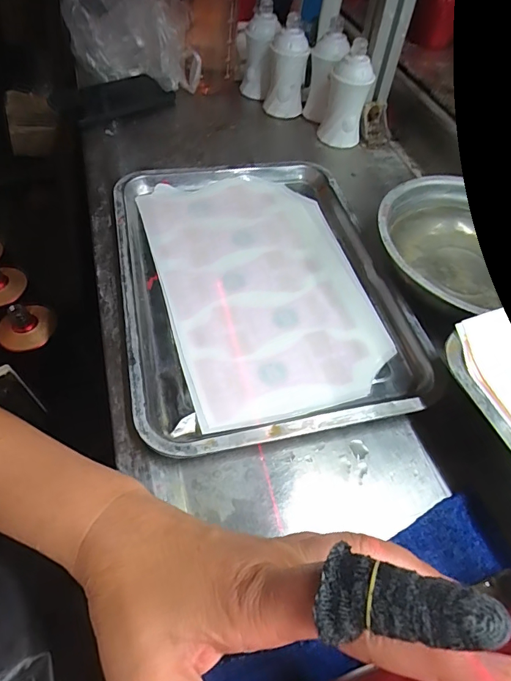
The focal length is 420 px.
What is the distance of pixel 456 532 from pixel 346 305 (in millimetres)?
209

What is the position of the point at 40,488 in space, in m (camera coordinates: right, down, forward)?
(-0.105, 0.072, 0.205)

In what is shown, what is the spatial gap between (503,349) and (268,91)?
1.669 feet

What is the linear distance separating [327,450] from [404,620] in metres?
0.200

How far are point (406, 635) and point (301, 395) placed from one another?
0.225 meters

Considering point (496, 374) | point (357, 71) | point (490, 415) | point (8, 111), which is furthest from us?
point (8, 111)

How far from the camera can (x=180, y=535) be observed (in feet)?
0.615

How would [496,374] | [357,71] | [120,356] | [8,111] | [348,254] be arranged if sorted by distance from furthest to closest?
[8,111] > [357,71] > [348,254] > [120,356] > [496,374]

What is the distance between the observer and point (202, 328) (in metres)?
0.380

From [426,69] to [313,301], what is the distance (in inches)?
22.86

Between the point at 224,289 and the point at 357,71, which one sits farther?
the point at 357,71

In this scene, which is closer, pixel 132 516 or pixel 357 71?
pixel 132 516

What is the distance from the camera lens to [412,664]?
0.486 ft

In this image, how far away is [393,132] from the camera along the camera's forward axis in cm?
66.1

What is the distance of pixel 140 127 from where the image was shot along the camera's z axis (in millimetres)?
585

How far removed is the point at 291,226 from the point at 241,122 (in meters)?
0.211

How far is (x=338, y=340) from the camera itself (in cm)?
38.4

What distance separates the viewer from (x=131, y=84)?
632mm

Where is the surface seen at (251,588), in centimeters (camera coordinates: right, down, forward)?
(-0.2, 9.4, 15.9)

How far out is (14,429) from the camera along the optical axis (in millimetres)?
244

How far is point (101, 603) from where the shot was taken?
16.9cm

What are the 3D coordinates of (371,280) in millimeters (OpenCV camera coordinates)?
(119, -61, 431)

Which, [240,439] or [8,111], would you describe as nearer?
[240,439]
